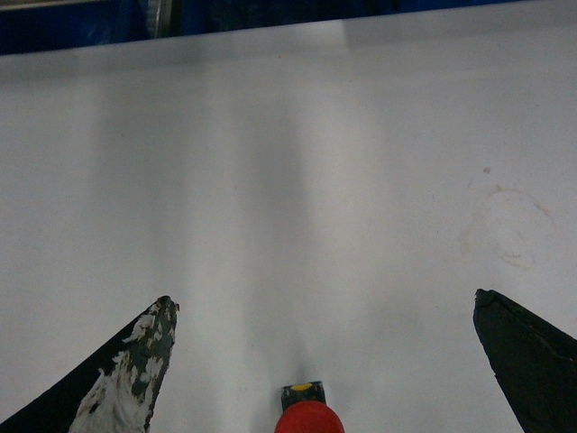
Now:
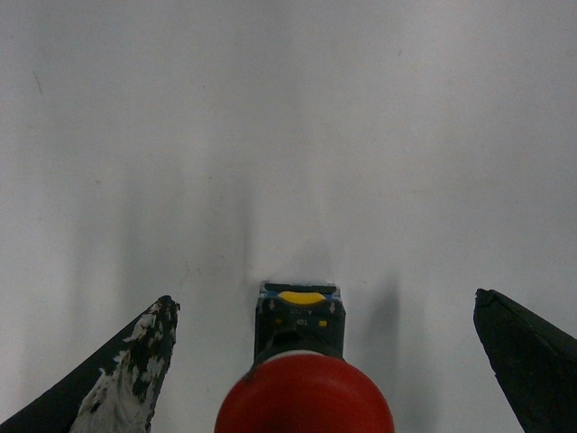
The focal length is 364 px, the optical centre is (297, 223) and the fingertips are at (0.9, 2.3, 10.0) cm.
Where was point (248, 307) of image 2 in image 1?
[276, 404]
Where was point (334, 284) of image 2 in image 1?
[320, 380]
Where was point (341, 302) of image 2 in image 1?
[324, 388]
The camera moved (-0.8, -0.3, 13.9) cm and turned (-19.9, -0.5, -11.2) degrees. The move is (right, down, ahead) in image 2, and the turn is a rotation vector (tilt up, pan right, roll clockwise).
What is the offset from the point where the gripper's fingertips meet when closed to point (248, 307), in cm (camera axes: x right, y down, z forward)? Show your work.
Match in image 1: (276, 404)
Lens distortion: too large to triangulate
Estimated depth ≈ 13.8 cm
Right of the camera = (x − centre x) × depth / focal length = (248 − 297) × 13.8 / 364 = -1.9 cm
Down from the camera = (y − centre y) × depth / focal length = (307 − 223) × 13.8 / 364 = 3.2 cm
From the fingertips = (right, down, depth) − fingertips = (-1.9, 3.2, 13.8) − (0.9, 2.3, 10.0) = (-2.8, 0.9, 3.8) cm
Between the fingers? no
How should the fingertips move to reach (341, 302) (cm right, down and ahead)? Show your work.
Match in image 1: (324, 388)
Lens distortion: small
Without the rotation = (324, 388) rotated by (19.9, 0.5, 11.2) degrees = (307, 254)
Parallax in y = 254 − 302 = -48 px
Pixels from centre = 254 − 223 = 31 px
Depth = (focal length × move down − pixels from centre × move ahead) / parallax = (364 × (-0.3) − 31 × 13.9) / (-48) = (-109.2 − 430.9) / (-48) = -540.1 / (-48) = 11.3 cm
Right of the camera = (x − centre x) × depth / focal length = (341 − 297) × 11.3 / 364 = 1.4 cm
Down from the camera = (y − centre y) × depth / focal length = (302 − 223) × 11.3 / 364 = 2.5 cm
From the fingertips = (right, down, depth) − fingertips = (1.4, 2.5, 11.3) − (0.9, 2.3, 10.0) = (0.5, 0.2, 1.3) cm
Between the fingers? maybe
